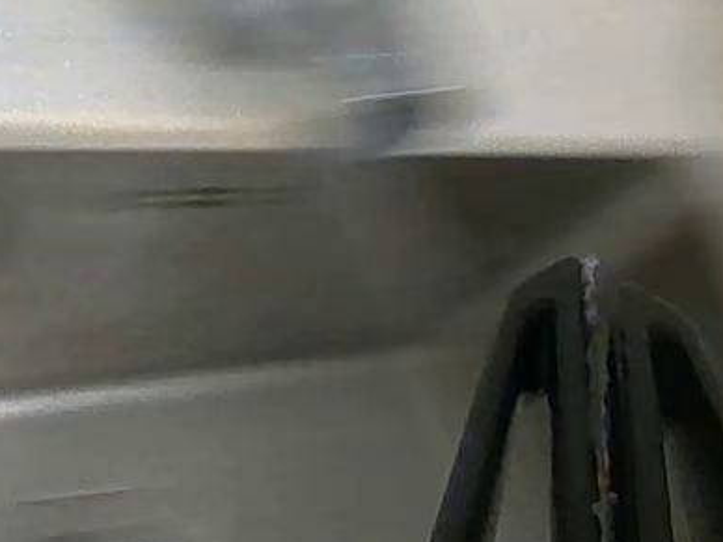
Which is further into the scene, the spot at (472, 144) or the spot at (720, 8)?
A) the spot at (720, 8)
B) the spot at (472, 144)
A

what is distance of the spot at (256, 58) to the camera
A) 1182 mm
B) 404 mm
C) 691 mm
D) 2022 mm
B

Please report the distance between the lens and the spot at (269, 125).
A) 210 mm
B) 410 mm
C) 802 mm
B

Which one is more distant from the lens: the spot at (136, 81) or the spot at (136, 481)?
A) the spot at (136, 481)
B) the spot at (136, 81)
A

Let me know the depth of the spot at (399, 269).
A) 568 mm
B) 326 mm
A

What distance is there between the spot at (256, 58) and the spot at (136, 481)?
A) 242 mm
B) 164 mm
A

